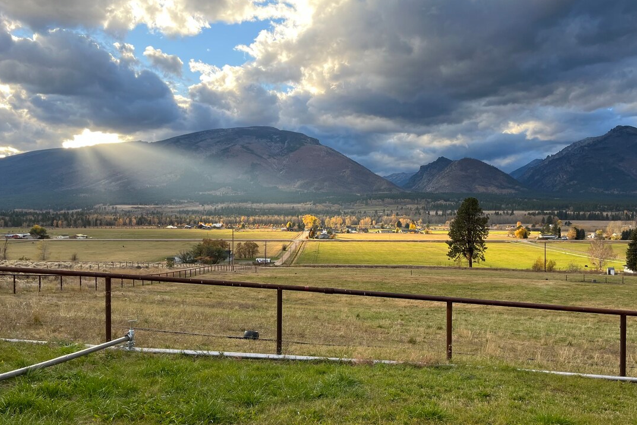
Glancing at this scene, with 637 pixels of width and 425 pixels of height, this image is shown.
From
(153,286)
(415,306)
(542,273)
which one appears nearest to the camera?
(415,306)

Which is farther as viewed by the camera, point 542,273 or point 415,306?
point 542,273

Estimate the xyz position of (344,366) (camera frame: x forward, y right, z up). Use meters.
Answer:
(6.92, 0.46, -2.68)

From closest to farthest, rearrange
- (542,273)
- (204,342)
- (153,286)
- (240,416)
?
(240,416), (204,342), (153,286), (542,273)

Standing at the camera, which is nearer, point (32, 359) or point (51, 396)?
point (51, 396)

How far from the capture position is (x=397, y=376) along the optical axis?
651 cm

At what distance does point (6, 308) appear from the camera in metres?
13.8

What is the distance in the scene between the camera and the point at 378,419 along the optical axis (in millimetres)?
4818

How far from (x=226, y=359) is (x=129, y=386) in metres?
1.93

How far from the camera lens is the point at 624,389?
6721mm

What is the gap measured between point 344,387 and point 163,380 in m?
2.58

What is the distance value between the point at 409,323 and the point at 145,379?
54.5 feet

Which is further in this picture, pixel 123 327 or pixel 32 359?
pixel 123 327

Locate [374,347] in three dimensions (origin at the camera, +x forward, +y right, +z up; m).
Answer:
(10.50, 1.46, -3.57)

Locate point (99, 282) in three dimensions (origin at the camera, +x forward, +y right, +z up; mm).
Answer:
(33869, -18781, -6055)

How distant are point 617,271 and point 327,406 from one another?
9000 cm

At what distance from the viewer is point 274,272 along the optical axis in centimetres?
6480

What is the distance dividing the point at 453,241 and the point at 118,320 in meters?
68.2

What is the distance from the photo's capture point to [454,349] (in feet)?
43.4

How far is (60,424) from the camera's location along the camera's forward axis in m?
4.21

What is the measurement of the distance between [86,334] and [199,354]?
4527 millimetres

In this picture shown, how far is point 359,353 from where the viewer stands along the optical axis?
8287mm

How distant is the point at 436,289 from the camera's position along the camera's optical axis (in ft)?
146
